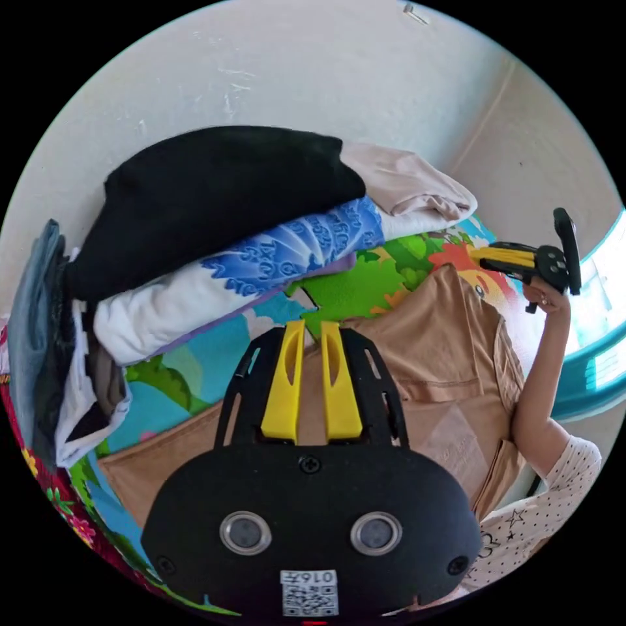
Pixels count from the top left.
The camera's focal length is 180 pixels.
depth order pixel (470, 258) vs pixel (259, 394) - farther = pixel (470, 258)
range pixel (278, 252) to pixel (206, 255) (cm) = 7.4
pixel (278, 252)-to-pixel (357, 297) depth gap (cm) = 11.4
